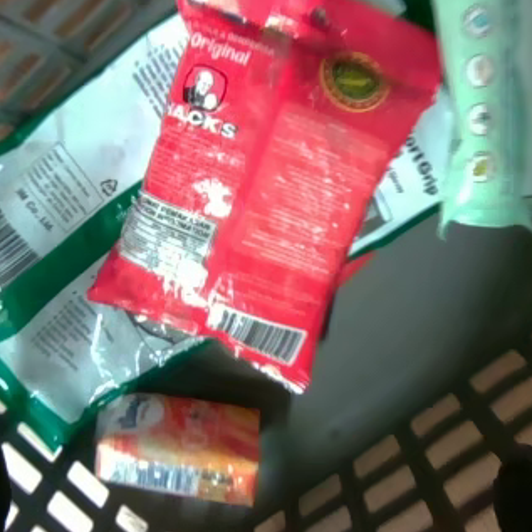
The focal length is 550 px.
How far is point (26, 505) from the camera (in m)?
0.246
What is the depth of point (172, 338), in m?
0.269
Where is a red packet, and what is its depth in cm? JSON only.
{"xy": [180, 442], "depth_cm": 25.1}
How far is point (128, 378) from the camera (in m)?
0.279
